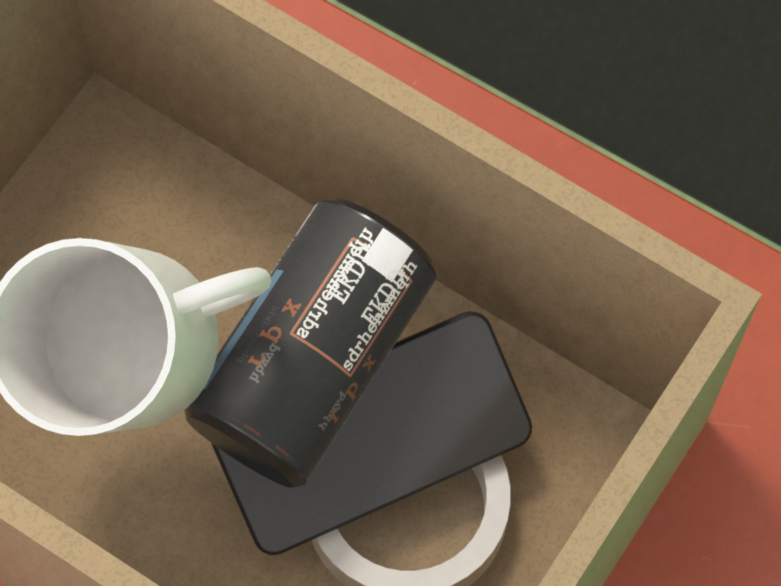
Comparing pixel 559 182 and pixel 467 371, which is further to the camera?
pixel 467 371

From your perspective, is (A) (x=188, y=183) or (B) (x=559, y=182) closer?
(B) (x=559, y=182)

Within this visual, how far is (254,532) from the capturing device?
108.7 centimetres

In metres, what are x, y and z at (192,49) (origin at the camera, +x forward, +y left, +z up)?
(1.107, 0.095, 0.117)

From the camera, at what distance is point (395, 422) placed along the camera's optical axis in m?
1.093

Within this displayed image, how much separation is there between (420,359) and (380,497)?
0.225 ft

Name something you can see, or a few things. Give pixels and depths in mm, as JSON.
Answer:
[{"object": "can", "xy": [312, 341], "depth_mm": 1030}, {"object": "phone", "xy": [396, 436], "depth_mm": 1094}]

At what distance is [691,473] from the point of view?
1.139 meters

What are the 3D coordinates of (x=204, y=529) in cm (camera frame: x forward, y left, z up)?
(112.4, 9.1, -11.5)

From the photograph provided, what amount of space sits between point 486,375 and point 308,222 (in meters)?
0.116

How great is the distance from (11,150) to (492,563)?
32.1cm

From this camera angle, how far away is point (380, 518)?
3.696 ft

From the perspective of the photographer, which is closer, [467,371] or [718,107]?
[467,371]

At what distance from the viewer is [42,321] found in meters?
1.035

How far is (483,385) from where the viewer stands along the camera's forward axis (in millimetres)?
1098

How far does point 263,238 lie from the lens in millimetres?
1181

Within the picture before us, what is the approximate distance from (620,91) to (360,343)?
852 mm

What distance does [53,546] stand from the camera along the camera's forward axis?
948mm
